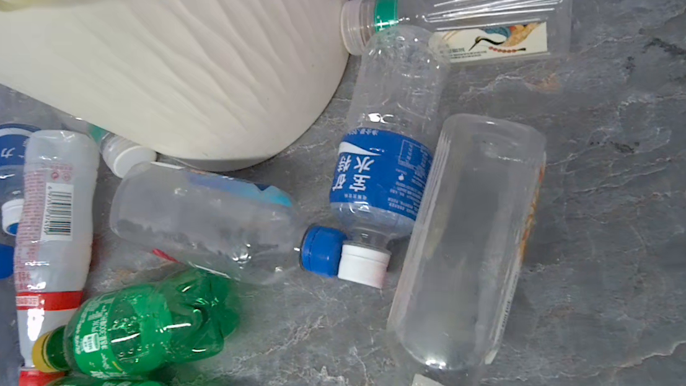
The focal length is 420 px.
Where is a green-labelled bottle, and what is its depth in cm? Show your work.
Location: (456, 260)
Opposite edges: (393, 300), (503, 331)
Size in the image = sqrt((503 - 393)^2 + (331 - 300)^2) = 114 px
Physical size ≈ 5.9 cm
Distance from the camera = focal length * physical size / size in the image = 420 * 5.9 / 114 = 21.7 cm
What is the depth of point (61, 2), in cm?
17.4
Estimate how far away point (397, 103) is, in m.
0.265
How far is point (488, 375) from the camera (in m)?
0.260
